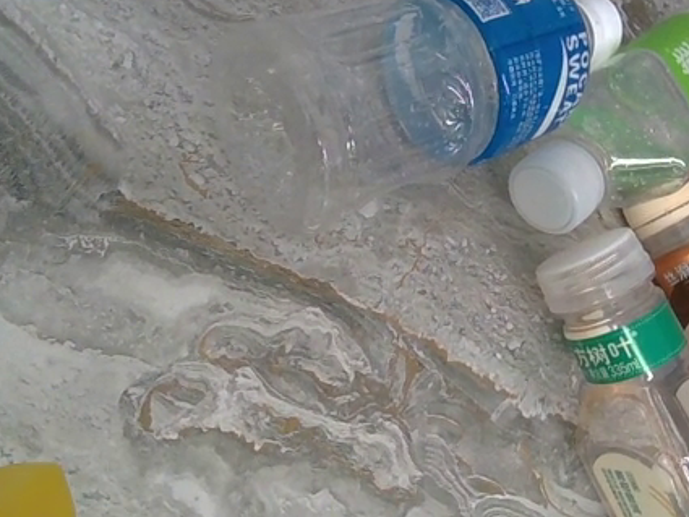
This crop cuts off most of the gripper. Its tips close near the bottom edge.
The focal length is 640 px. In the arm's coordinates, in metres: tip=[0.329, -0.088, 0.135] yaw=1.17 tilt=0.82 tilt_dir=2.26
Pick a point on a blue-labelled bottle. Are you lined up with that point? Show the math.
Blue-labelled bottle: at (389, 91)
Going straight down, the gripper lands at: (214, 462)
Gap right in the image ≈ 0.028 m
Gap up in the image ≈ 0.102 m
Image right, in the arm's axes = (cos(yaw), sin(yaw)) = (cos(1.17), sin(1.17)) = (0.390, 0.921)
Image up, in the arm's axes = (-sin(yaw), cos(yaw)) = (-0.921, 0.390)
Move = gap right × image right + gap up × image up = 0.028 × (0.390, 0.921) + 0.102 × (-0.921, 0.390) = (-0.083, 0.066) m
Goal = tip + move = (0.329, -0.088) + (-0.083, 0.066) = (0.246, -0.022) m
Length of the move = √((-0.083)² + 0.066²) = 0.106 m
Lined up (within 0.02 m)? 0.106 ≥ 0.02, so no
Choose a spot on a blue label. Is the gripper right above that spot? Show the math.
Blue label: at (529, 21)
Going straight down, the gripper lands at: (214, 462)
Gap right in the image ≈ 0.076 m
Gap up in the image ≈ 0.136 m
Image right, in the arm's axes = (cos(yaw), sin(yaw)) = (cos(1.17), sin(1.17)) = (0.390, 0.921)
Image up, in the arm's axes = (-sin(yaw), cos(yaw)) = (-0.921, 0.390)
Move = gap right × image right + gap up × image up = 0.076 × (0.390, 0.921) + 0.136 × (-0.921, 0.390) = (-0.096, 0.123) m
Goal = tip + move = (0.329, -0.088) + (-0.096, 0.123) = (0.233, 0.035) m
Length of the move = √((-0.096)² + 0.123²) = 0.156 m
Lined up (within 0.02 m)? 0.156 ≥ 0.02, so no
